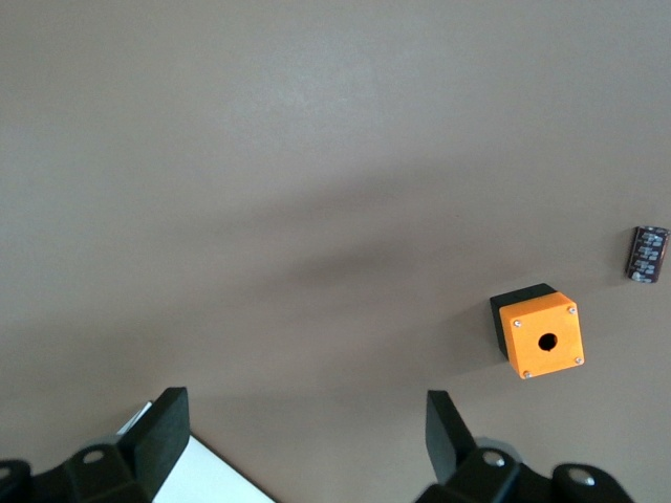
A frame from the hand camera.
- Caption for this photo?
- An orange and black box and a small dark cylinder sit on a plain grey surface in front of a black gripper.
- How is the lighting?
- Soft and dim, with faint shadows
- What's the camera depth reading for the orange cube near (x=539, y=337)? Answer in cm. Answer in JSON.
- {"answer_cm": 44.2}
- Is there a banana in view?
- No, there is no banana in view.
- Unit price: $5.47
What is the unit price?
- $5.47
- Which of pixel (x=574, y=49) and pixel (x=69, y=344) is at the greater distance from the camera? Answer in JSON.
- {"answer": "pixel (x=69, y=344)"}
